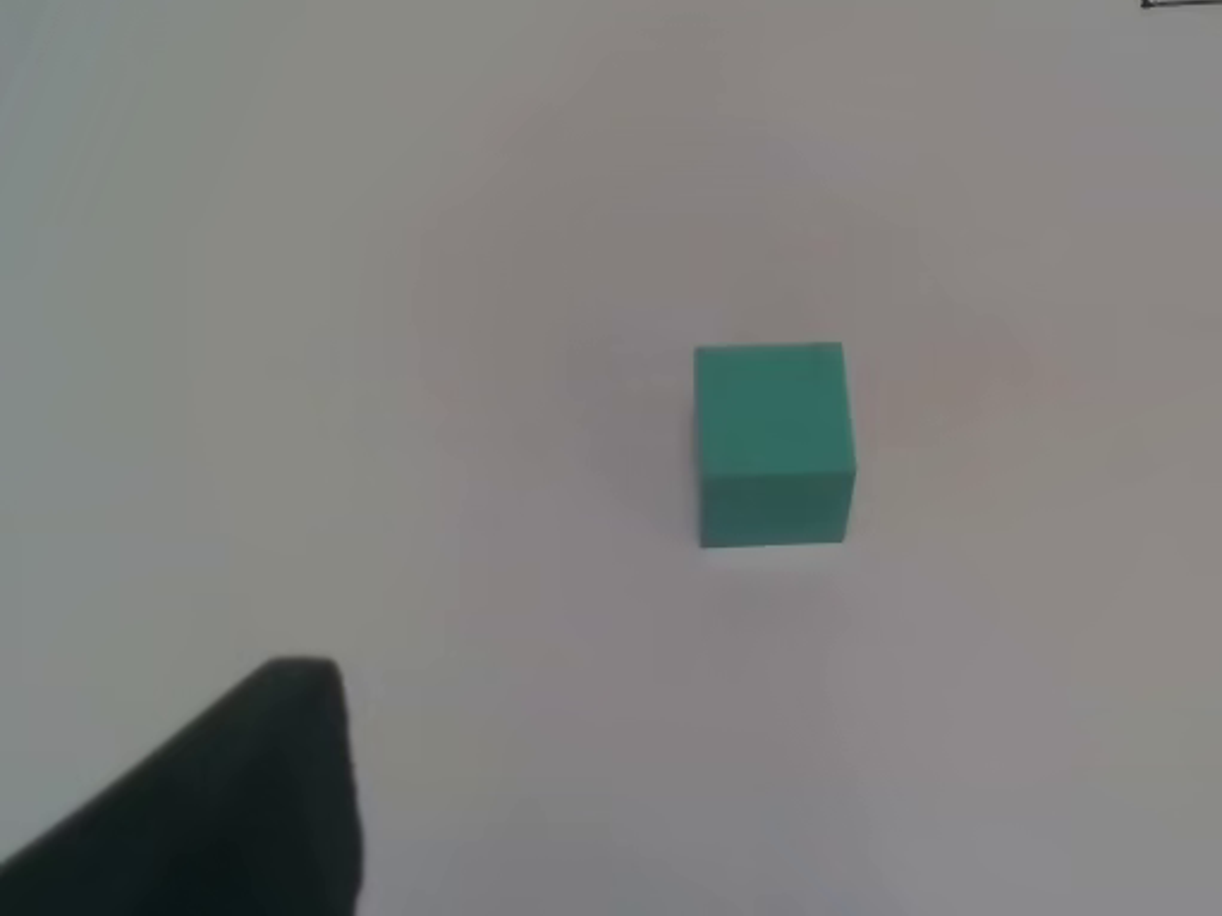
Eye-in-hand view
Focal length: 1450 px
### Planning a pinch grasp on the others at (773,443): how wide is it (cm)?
Looks like 3.6 centimetres.

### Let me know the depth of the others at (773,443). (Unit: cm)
Depth: 33.1 centimetres.

